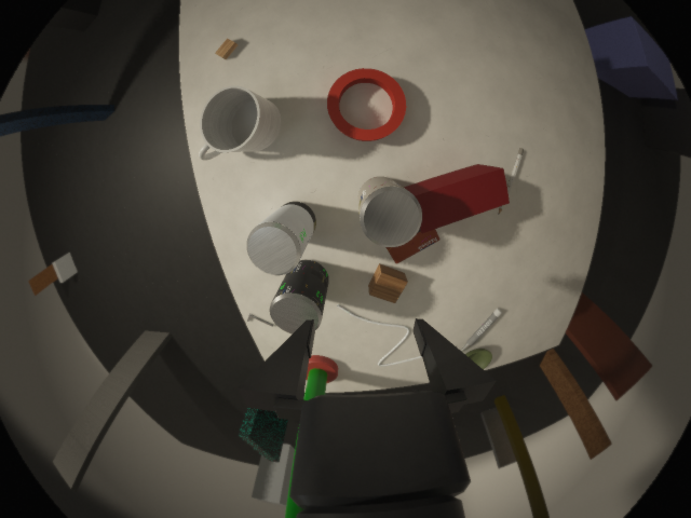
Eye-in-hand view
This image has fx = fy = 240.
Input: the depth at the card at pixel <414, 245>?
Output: Looks like 37.5 centimeters.
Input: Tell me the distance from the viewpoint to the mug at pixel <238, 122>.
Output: Roughly 29.5 centimeters from the viewpoint.
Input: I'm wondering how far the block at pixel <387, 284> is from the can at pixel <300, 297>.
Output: Estimated: 14.5 centimeters.
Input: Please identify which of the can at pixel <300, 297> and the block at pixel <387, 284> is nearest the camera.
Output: The can is in front.
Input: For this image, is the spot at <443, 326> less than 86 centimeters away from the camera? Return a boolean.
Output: True
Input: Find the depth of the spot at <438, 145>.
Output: Roughly 30.5 centimeters.
